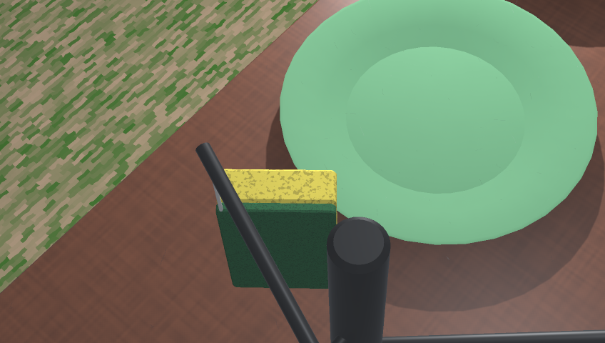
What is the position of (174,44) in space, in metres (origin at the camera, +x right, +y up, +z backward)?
(-0.259, 0.256, -1.878)

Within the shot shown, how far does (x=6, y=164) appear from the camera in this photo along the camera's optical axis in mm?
1744

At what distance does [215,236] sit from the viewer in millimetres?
731

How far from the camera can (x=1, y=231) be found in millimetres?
1670

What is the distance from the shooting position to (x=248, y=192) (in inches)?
21.40

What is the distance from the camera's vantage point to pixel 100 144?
1.758 meters

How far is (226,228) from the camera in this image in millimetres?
557

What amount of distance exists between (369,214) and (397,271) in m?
0.048

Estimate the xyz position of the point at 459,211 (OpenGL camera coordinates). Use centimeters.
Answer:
(12.2, -3.1, -72.1)

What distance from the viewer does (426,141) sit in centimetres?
76.4

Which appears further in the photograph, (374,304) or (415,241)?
(415,241)

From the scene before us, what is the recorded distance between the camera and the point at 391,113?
78.0 cm

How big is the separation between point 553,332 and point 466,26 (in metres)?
0.525

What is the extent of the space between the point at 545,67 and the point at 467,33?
0.075 metres

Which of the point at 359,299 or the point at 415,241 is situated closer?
the point at 359,299

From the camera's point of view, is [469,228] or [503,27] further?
[503,27]

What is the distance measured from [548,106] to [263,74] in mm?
244

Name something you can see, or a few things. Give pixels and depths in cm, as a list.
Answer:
- sponge (282, 224): 55.0 cm
